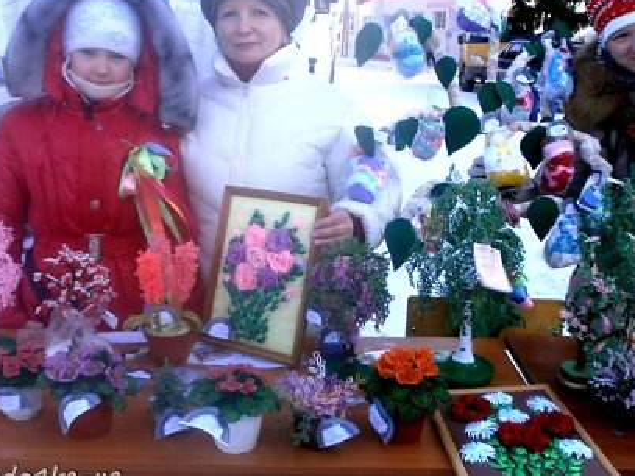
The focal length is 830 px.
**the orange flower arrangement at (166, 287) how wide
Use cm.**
11.5 cm

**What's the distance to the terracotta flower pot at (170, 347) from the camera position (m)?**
1.806 m

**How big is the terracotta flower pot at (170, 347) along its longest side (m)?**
0.102 m

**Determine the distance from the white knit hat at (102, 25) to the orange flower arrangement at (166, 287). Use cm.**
59.1 cm

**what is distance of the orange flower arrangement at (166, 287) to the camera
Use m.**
1.811 m

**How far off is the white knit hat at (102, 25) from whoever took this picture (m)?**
1.829 m

